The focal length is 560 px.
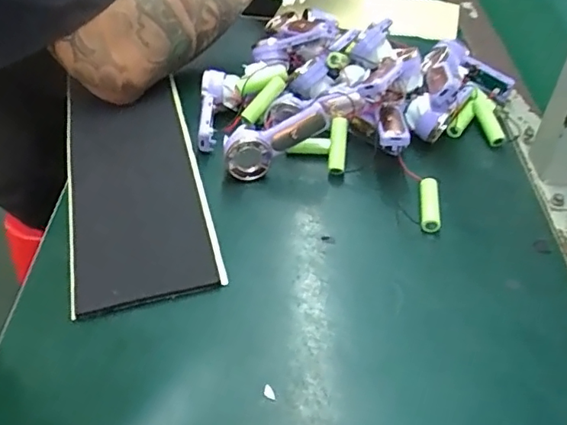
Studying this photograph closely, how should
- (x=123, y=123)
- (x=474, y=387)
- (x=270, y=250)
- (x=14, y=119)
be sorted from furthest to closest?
1. (x=14, y=119)
2. (x=123, y=123)
3. (x=270, y=250)
4. (x=474, y=387)

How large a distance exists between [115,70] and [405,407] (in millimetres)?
386

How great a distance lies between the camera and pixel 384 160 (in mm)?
511

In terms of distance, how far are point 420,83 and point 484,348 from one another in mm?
258

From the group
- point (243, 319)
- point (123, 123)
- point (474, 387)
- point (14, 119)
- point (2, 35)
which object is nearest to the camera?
point (474, 387)

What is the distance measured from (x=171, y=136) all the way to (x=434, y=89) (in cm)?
24.2

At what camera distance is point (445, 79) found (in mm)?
482

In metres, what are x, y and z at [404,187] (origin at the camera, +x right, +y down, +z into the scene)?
(0.103, -0.021, 0.477)

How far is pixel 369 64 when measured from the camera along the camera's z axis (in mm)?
544

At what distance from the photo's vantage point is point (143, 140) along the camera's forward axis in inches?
20.49

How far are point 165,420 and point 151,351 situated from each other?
5.0cm

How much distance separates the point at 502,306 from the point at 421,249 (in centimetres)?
7.2

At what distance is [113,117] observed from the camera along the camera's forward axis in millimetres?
541

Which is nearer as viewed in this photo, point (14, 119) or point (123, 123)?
point (123, 123)

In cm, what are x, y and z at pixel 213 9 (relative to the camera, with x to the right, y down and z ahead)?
(-7.2, -20.8, 57.7)

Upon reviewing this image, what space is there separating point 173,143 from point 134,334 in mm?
205

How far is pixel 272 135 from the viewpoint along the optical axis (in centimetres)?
47.6

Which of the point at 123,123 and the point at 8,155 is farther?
the point at 8,155

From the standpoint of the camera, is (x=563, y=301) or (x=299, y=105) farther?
(x=299, y=105)

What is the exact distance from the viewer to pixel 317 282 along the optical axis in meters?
0.408

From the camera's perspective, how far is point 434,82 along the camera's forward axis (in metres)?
0.499

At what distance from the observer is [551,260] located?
0.420m

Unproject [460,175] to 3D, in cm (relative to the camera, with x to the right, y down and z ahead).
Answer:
(15.5, -3.2, 48.8)
